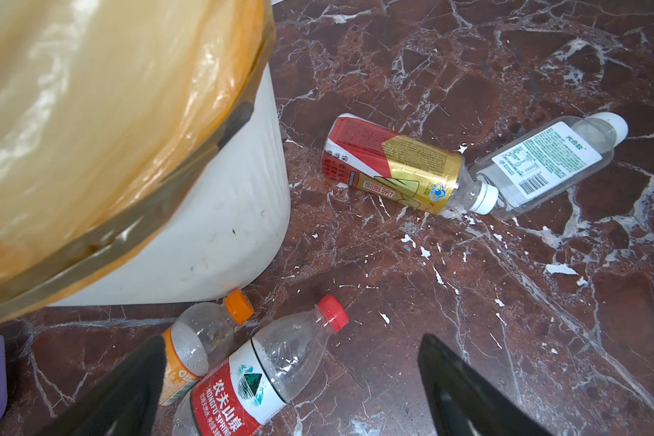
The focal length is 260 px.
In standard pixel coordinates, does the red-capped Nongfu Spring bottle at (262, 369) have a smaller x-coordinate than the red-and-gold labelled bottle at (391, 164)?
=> Yes
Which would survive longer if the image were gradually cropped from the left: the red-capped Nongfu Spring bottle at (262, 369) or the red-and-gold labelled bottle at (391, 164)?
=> The red-and-gold labelled bottle
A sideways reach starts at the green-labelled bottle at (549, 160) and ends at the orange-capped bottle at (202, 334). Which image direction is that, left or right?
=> Left
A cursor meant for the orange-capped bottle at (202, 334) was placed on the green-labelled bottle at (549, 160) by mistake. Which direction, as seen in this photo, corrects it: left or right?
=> Left
